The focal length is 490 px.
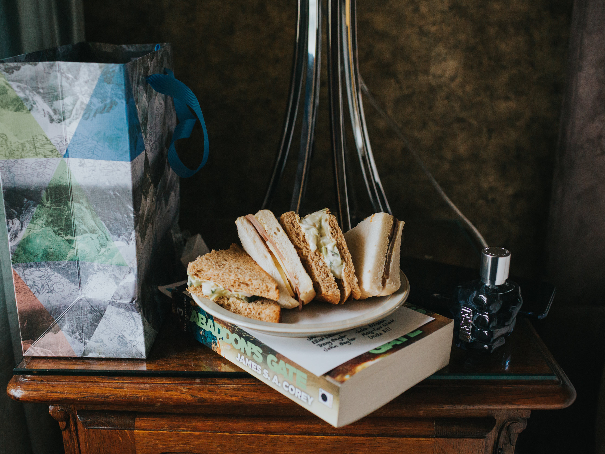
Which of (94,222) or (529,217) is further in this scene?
(529,217)

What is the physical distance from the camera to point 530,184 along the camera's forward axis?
0.92 metres

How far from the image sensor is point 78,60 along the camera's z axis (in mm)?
610

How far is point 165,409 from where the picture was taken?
0.45 metres

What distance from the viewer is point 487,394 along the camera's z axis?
449 mm

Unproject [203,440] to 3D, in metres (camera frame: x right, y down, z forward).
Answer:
(-0.09, 0.20, 0.47)

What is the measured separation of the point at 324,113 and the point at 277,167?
282mm

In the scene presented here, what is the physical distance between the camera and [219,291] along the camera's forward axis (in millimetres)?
451

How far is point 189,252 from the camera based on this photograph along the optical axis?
593 millimetres

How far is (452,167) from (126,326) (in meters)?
0.67

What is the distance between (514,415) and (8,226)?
49 centimetres

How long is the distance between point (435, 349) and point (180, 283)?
0.27 metres

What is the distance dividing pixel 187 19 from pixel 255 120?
20cm

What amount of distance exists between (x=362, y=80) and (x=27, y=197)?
1.99 feet

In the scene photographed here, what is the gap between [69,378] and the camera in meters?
0.46

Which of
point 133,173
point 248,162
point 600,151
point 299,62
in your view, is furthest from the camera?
point 248,162

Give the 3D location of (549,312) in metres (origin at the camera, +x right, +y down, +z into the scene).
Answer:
(0.42, 0.14, 0.84)

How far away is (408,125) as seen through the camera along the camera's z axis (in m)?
0.89

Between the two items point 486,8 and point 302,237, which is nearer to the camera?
point 302,237

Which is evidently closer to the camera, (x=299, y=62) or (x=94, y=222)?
(x=94, y=222)

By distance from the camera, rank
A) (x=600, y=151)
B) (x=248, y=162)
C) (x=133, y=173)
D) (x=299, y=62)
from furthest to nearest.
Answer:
(x=248, y=162)
(x=600, y=151)
(x=299, y=62)
(x=133, y=173)

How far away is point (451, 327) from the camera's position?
0.46 metres

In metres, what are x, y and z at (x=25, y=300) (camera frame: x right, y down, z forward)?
(-0.26, 0.07, 0.45)
